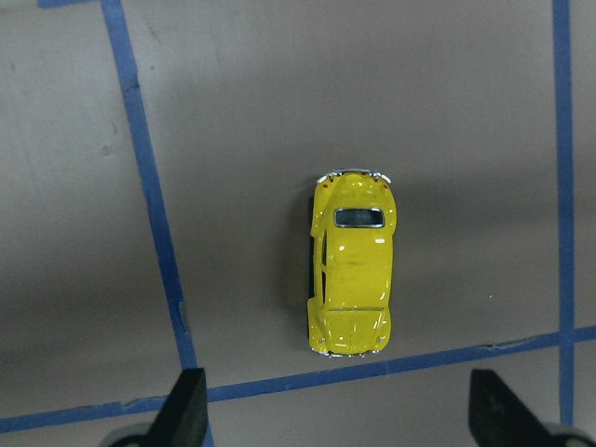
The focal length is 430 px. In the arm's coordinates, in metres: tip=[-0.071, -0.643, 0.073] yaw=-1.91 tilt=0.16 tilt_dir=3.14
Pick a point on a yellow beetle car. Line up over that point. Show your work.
Yellow beetle car: pixel (355, 211)
Spot straight below the gripper: (319, 313)
Error right in the picture ≈ 0.017 m
Error up in the picture ≈ 0.051 m
Picture right, in the arm's axes = (cos(yaw), sin(yaw)) = (cos(-1.91), sin(-1.91)) = (-0.333, -0.943)
Picture up, in the arm's axes = (-sin(yaw), cos(yaw)) = (0.943, -0.333)
Move = error right · picture right + error up · picture up = 0.017 · (-0.333, -0.943) + 0.051 · (0.943, -0.333) = (0.042, -0.033) m
New position = tip + move = (-0.071, -0.643) + (0.042, -0.033) = (-0.029, -0.676) m
Distance to move = √(0.042² + (-0.033)²) = 0.053 m
Lined up before the move (within 0.02 m)? 0.053 ≥ 0.02, so no
